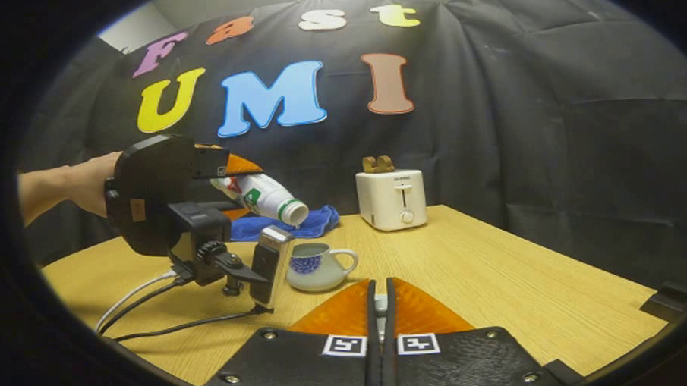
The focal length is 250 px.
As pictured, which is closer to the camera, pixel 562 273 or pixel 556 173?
pixel 562 273

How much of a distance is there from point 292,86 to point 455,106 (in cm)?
52.9

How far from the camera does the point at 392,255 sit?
1.278 ft

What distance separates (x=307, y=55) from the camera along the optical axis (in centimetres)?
71.7

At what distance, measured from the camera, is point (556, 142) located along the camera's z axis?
47.5 centimetres

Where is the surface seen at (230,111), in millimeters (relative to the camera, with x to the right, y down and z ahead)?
(-359, -297, 699)

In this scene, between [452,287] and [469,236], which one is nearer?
[452,287]

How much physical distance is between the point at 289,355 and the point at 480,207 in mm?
788

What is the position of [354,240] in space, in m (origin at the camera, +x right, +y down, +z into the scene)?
(0.024, 0.109, 0.506)

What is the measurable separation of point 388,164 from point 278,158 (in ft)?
1.089

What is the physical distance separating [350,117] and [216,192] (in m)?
0.500

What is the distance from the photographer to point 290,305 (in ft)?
0.858

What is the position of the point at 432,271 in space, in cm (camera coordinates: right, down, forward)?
(11.9, 11.7, 30.4)

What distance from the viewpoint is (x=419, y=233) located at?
0.496 m

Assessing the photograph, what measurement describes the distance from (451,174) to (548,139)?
351 mm

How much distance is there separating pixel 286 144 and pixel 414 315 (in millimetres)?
702

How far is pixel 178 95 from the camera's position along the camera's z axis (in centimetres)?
68.4

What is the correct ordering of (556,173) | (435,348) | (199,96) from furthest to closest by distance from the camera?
(199,96) → (556,173) → (435,348)

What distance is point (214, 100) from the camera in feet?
2.276

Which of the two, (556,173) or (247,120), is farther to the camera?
(247,120)

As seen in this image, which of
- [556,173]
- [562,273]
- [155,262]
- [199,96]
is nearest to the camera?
[562,273]

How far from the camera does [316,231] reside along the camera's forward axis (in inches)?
22.66

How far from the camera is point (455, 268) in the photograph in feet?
0.985
